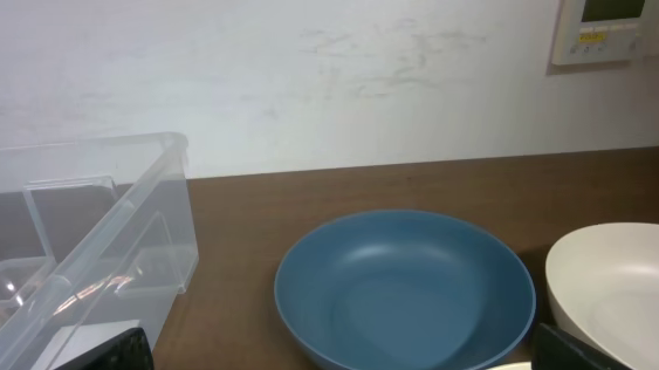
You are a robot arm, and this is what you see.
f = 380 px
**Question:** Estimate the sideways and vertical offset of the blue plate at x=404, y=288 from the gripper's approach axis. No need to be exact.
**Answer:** right by 65 mm; down by 141 mm

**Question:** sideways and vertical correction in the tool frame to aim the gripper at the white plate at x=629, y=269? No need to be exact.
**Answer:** right by 266 mm; down by 119 mm

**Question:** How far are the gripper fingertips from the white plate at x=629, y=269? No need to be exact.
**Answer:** 363 mm

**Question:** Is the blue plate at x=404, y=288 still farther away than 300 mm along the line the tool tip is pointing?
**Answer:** no

